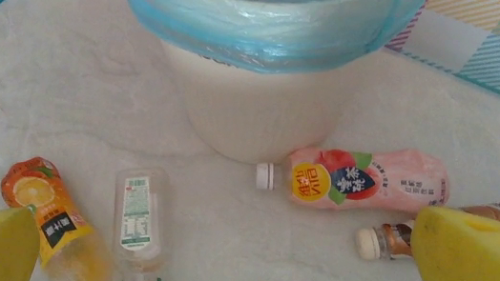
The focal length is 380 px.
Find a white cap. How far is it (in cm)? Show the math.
Pixel: (366, 240)
Edge pixels: (367, 229), (367, 259)
Size in pixels = 259 - 229 = 30 px
True size ≈ 3.1 cm
Distance = focal length × true size / size in pixels = 380 × 3.1 / 30 = 39.3 cm
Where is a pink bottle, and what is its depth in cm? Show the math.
Pixel: (406, 180)
Edge pixels: (256, 177), (447, 181)
Size in pixels = √((447 - 256)² + (181 - 177)²) = 191 px
True size ≈ 20.5 cm
Distance = focal length × true size / size in pixels = 380 × 20.5 / 191 = 40.8 cm
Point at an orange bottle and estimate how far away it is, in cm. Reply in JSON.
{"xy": [75, 256], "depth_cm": 38.6}
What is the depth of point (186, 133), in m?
0.514
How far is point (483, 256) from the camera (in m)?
0.069
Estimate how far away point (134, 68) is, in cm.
58.3
